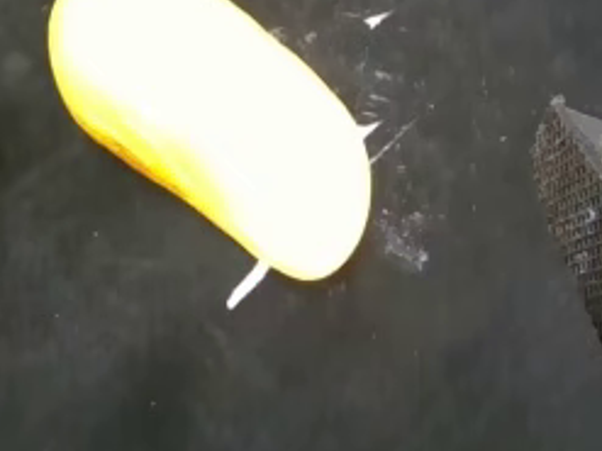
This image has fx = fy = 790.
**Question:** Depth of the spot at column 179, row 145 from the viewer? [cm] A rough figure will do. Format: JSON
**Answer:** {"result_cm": 22}

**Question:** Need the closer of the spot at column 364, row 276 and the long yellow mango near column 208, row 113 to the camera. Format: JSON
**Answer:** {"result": "long yellow mango near column 208, row 113"}

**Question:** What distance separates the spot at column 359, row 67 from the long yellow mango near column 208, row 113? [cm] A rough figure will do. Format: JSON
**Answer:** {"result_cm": 9}

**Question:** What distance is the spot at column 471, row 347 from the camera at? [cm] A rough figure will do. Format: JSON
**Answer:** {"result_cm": 30}

